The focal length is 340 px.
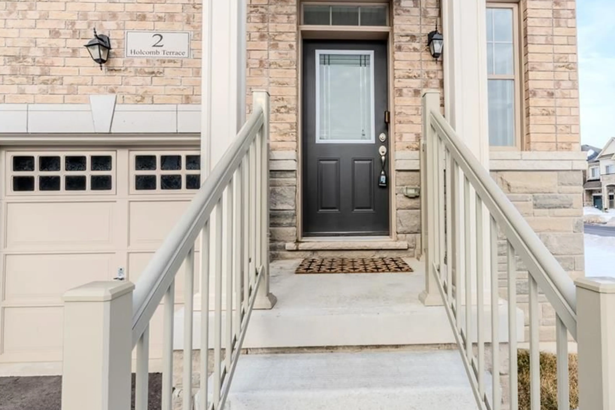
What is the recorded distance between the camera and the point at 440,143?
4.80 ft

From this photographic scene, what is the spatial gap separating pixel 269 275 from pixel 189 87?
2290 millimetres

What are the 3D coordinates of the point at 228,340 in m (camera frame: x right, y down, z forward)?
(-0.26, 0.45, 1.15)

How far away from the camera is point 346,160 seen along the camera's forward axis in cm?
326

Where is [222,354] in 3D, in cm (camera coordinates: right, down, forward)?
(-37, 65, 149)

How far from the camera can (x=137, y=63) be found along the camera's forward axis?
3.35 m

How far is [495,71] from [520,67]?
23 centimetres

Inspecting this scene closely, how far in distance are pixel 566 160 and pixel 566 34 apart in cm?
121

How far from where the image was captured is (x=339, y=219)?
3.23 m

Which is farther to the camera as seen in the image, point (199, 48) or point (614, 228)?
point (614, 228)

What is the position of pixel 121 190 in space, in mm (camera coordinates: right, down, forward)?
(-1803, -131, 3457)

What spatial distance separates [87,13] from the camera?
338cm

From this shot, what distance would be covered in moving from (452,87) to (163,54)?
2.80 meters

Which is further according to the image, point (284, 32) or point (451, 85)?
point (284, 32)

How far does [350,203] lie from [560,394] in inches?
99.8

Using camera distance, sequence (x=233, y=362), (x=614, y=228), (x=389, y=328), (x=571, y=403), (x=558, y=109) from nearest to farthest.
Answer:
(x=233, y=362) < (x=389, y=328) < (x=571, y=403) < (x=558, y=109) < (x=614, y=228)

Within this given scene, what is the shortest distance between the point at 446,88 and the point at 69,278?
12.1ft

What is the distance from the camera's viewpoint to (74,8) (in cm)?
338

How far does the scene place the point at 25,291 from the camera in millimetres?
3443

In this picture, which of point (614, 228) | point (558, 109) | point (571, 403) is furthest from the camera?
point (614, 228)

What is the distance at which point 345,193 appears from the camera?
10.6 feet

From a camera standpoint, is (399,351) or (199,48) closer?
(399,351)

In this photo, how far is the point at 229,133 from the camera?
1588 millimetres
